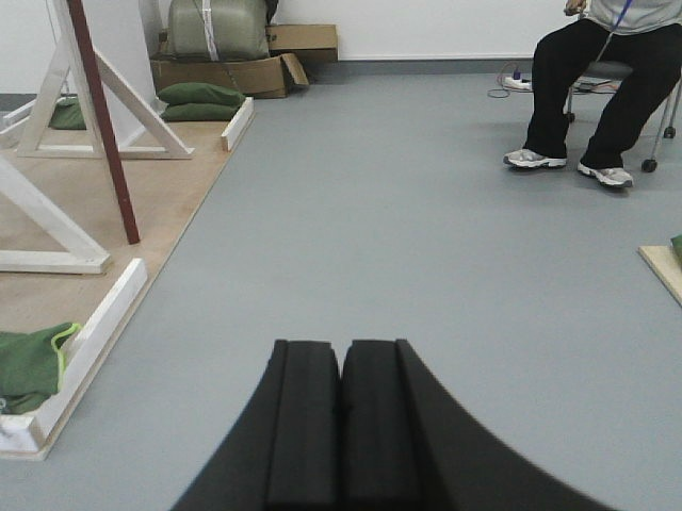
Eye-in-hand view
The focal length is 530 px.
Measured from the camera, the seated person @ (629, 104) is 2.1 meters away.
Looking through the camera, the spot at pixel (534, 204) is about 2.1 meters away.
The image puts the spot at pixel (199, 275) at a depth of 1.7 meters.
The spot at pixel (476, 204) is at a depth of 2.1 meters.
In camera coordinates, the spot at pixel (74, 347) has a depth of 1.3 meters.
For the spot at pixel (517, 191) versus the spot at pixel (439, 353), closer to the camera is the spot at pixel (439, 353).
Relative to the camera, the spot at pixel (624, 119) sits at a depth of 2.1 meters.
